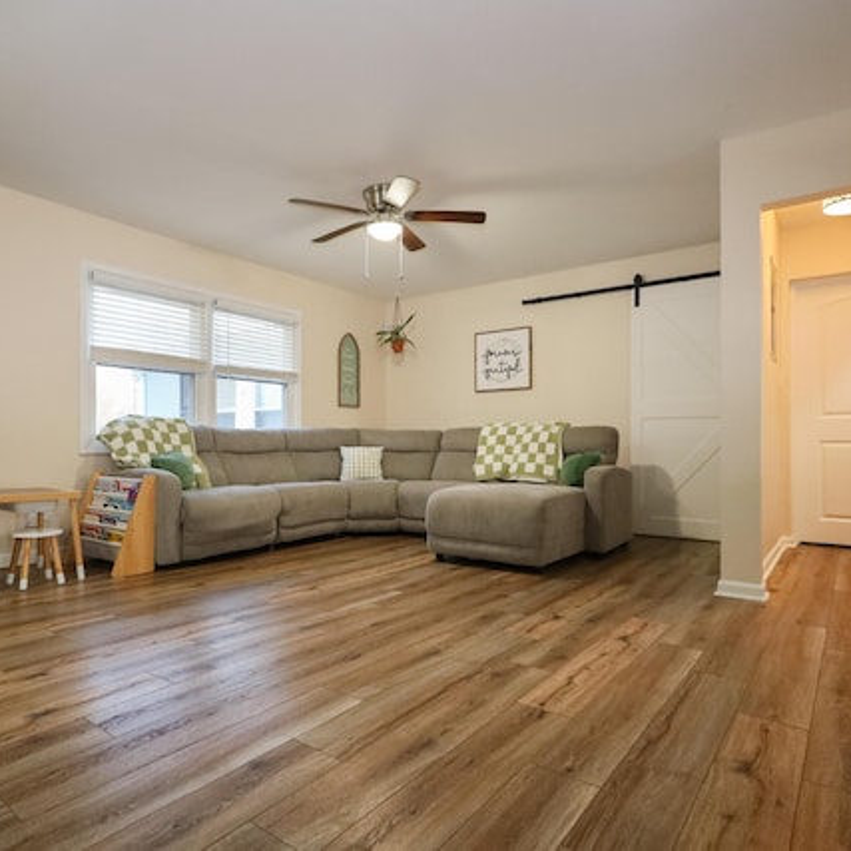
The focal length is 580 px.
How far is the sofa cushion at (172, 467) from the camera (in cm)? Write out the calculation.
Endpoints: (153, 455), (196, 487)
True span ≈ 35.4 cm
Span in the image = √((196 − 153)² + (487 − 455)²) = 54 px
Distance = focal length × true span ÷ span in the image = 580 × 35.4 ÷ 54 = 380.2 cm
